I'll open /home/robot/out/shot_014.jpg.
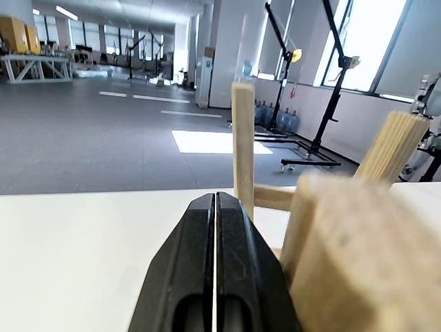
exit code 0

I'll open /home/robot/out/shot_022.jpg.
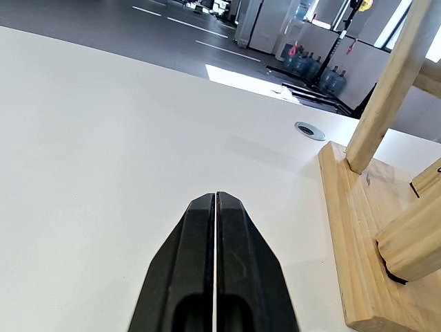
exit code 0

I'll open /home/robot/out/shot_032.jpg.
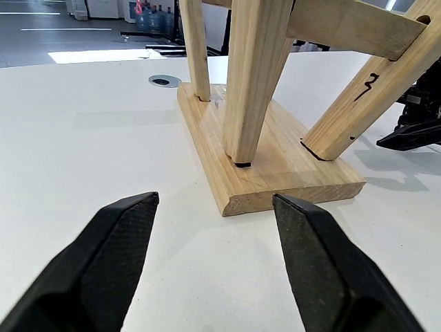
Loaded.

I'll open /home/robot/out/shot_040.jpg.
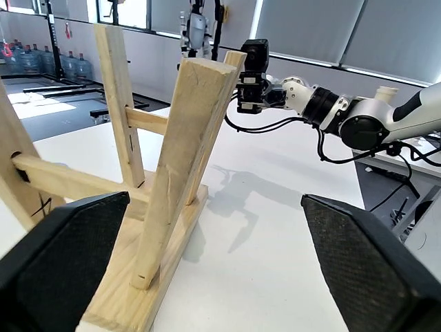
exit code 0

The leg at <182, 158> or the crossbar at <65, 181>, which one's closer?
It looks like the leg is nearer.

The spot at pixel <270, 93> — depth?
Depth: 387 mm.

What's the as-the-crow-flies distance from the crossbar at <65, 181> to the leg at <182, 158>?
Straight line: 106 mm.

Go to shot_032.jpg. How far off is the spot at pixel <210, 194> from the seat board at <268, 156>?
Just about 68 mm.

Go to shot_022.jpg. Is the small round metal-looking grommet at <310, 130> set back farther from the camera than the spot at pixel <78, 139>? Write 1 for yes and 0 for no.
1

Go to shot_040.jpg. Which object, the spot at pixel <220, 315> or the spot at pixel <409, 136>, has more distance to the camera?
Looks like the spot at pixel <409, 136>.

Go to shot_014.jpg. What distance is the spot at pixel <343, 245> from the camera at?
Depth: 67 mm.

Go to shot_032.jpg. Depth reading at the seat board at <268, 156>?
202 mm or so.

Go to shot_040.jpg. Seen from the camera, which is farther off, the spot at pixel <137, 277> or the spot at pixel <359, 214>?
The spot at pixel <137, 277> sits farther back.

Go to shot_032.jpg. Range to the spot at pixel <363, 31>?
I'd estimate 132 mm.

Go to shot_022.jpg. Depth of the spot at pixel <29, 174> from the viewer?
The camera is 156 mm from the spot at pixel <29, 174>.

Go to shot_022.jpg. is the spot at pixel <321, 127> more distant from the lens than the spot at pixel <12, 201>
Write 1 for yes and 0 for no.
1

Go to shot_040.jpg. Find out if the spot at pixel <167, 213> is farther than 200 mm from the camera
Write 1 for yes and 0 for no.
0

